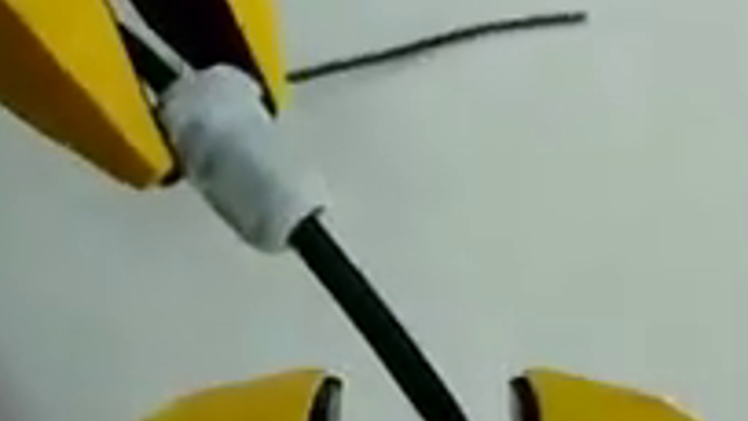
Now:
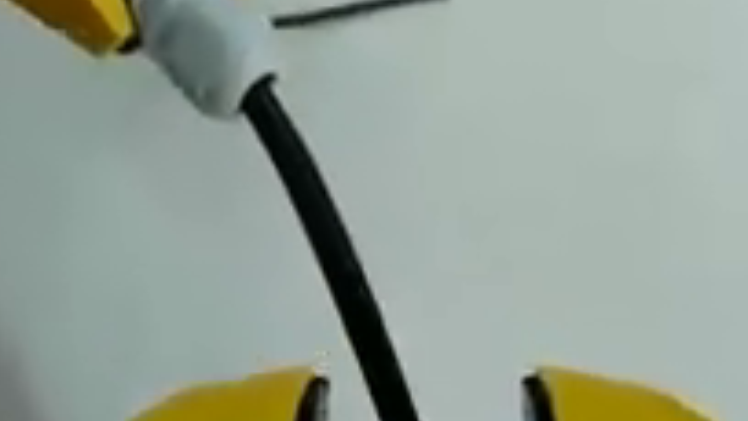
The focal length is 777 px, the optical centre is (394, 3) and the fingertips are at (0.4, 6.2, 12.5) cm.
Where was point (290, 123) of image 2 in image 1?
[340, 253]
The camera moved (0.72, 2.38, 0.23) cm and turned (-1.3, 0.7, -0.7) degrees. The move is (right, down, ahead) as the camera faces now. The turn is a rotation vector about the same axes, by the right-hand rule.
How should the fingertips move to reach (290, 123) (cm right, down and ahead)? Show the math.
Same point in image 1: (340, 253)
Lens distortion: too large to triangulate
Depth by eye ~ 12.2 cm
Right of the camera = (x - centre x) * depth / focal length = (290 - 394) * 12.2 / 777 = -1.6 cm
Down from the camera = (y - centre y) * depth / focal length = (123 - 3) * 12.2 / 777 = 1.9 cm
From the fingertips = (right, down, depth) - fingertips = (-1.6, 1.9, 12.2) - (0.4, 6.2, 12.5) = (-2.0, -4.3, -0.3) cm
Would closing now pinch that exact spot? no
